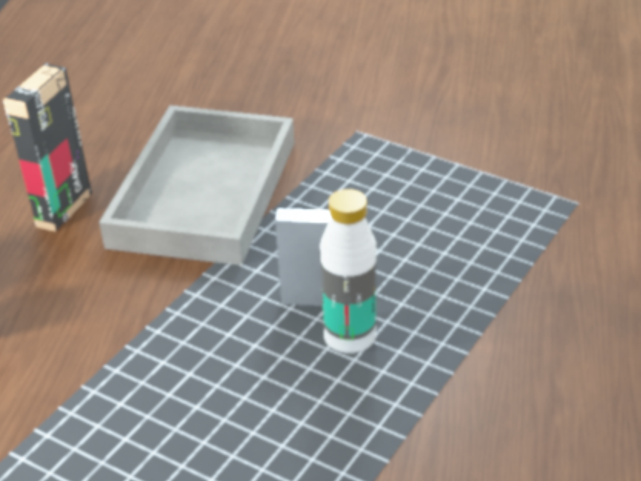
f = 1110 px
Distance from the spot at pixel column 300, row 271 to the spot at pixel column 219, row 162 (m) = 0.24
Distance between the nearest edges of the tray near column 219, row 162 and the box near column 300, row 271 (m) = 0.06
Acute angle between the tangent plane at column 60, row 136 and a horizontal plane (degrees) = 90
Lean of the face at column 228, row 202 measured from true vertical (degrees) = 90
